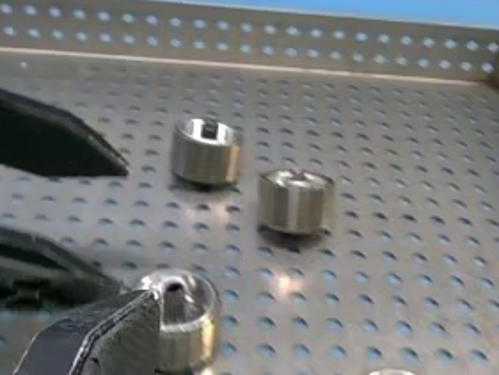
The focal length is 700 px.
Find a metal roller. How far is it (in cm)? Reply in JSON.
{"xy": [293, 198], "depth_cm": 31.6}
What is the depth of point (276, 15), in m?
0.443
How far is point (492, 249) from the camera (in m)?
0.337
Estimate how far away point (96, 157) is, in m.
0.286
